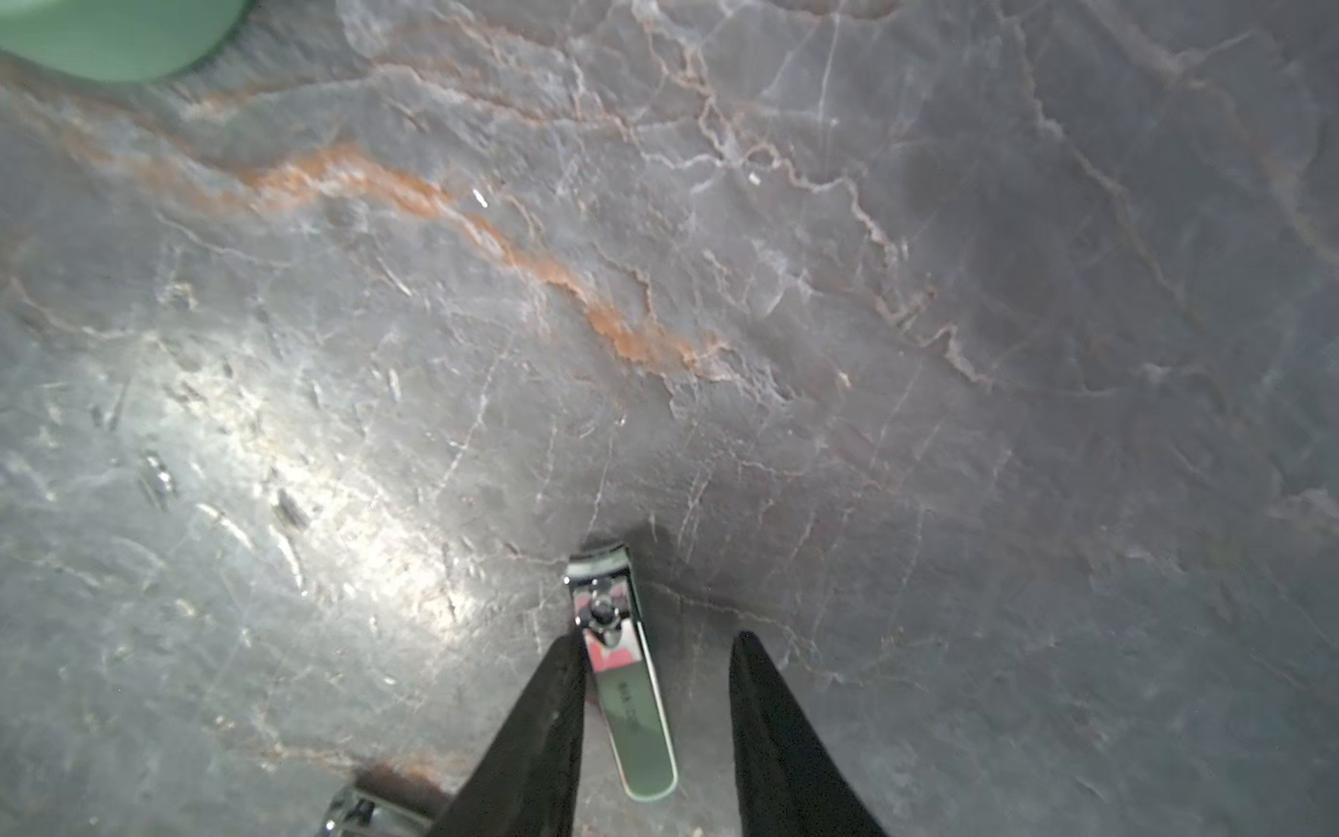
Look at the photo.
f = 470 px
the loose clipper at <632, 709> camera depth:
10.1cm
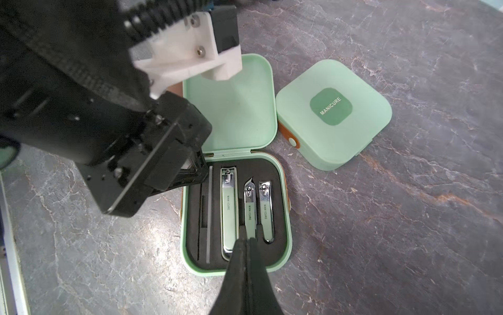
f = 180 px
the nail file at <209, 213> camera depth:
18.3cm
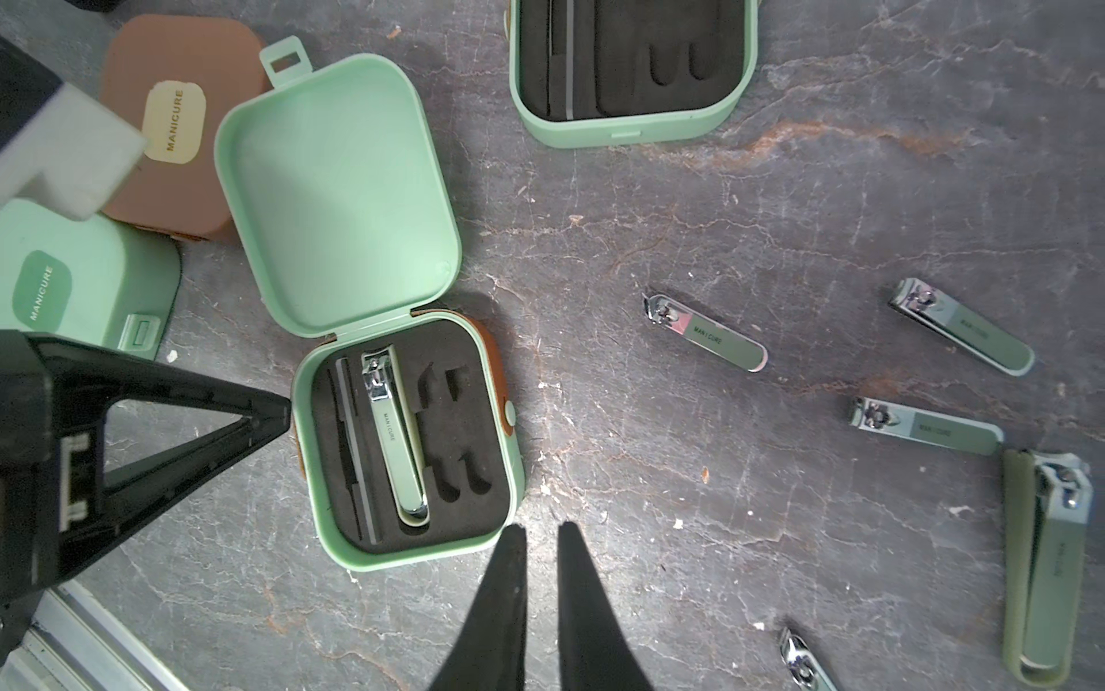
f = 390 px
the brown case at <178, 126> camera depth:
20.9cm
